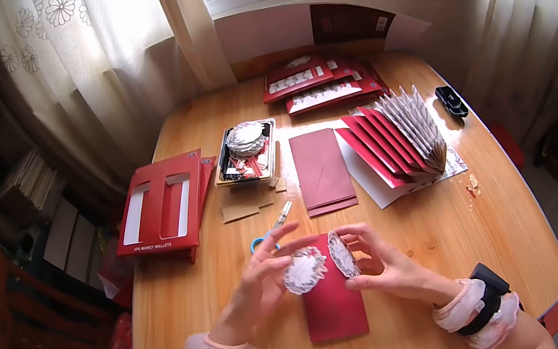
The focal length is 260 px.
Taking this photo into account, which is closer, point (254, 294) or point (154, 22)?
point (254, 294)

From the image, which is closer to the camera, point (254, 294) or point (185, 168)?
point (254, 294)

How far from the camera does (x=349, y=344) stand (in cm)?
31.3

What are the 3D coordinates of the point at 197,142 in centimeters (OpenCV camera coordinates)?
(-21.5, -8.1, 66.1)

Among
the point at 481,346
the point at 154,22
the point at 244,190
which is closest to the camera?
the point at 481,346

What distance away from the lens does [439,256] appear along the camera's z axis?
0.355m

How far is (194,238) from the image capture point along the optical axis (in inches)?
17.03

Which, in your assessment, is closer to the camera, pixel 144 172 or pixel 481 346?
pixel 481 346

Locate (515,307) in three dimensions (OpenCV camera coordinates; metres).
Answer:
(0.314, 0.190, 0.206)

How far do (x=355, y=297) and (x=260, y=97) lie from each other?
569mm

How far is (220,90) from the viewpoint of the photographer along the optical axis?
2.599 feet

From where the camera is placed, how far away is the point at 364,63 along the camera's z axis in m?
0.667

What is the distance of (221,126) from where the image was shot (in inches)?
26.42

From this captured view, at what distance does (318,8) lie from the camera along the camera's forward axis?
59.1 centimetres

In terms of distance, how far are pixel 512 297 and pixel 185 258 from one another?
55.1 cm

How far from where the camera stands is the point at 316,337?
329mm

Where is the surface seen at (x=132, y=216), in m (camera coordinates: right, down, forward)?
(-0.315, 0.091, 0.491)

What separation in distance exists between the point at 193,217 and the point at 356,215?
294 millimetres

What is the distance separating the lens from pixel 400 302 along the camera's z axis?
1.082 ft

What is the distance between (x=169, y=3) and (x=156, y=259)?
0.586 meters

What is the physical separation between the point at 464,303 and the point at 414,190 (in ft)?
0.797

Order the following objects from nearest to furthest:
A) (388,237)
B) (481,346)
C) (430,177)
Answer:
(481,346) → (388,237) → (430,177)

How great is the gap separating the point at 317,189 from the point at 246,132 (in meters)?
0.204
